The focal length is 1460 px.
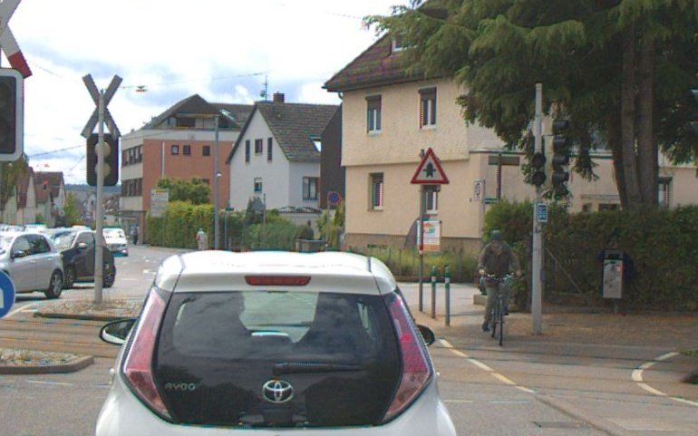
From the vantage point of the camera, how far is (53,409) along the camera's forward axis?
1308 cm

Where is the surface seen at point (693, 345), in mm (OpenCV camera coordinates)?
(5341, 1896, 22983)

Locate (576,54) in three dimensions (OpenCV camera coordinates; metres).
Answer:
(4.35, -2.99, 28.34)

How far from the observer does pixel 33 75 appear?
16694 millimetres

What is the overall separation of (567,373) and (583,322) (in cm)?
752

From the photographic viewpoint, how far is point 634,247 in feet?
91.1

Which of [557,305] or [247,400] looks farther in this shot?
[557,305]

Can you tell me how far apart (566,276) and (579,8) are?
524 centimetres

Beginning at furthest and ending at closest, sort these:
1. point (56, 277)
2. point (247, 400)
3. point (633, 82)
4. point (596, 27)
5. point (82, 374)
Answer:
1. point (56, 277)
2. point (633, 82)
3. point (596, 27)
4. point (82, 374)
5. point (247, 400)

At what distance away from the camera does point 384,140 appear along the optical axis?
55.3 meters

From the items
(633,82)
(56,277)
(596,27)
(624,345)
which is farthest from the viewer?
(56,277)

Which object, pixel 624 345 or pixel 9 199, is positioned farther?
pixel 9 199

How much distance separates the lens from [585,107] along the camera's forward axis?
2653 cm

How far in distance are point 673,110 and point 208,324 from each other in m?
28.0

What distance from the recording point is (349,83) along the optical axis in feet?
186

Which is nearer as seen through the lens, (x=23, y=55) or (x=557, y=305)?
(x=23, y=55)

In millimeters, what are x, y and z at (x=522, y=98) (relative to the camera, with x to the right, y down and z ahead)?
(3054, -2007, 25999)

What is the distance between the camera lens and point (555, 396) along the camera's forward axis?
1585 cm

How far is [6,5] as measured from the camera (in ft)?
54.5

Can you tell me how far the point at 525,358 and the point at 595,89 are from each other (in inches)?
361

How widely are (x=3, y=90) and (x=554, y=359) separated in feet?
30.1

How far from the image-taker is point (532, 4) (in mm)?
25334

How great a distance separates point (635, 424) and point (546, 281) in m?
15.5
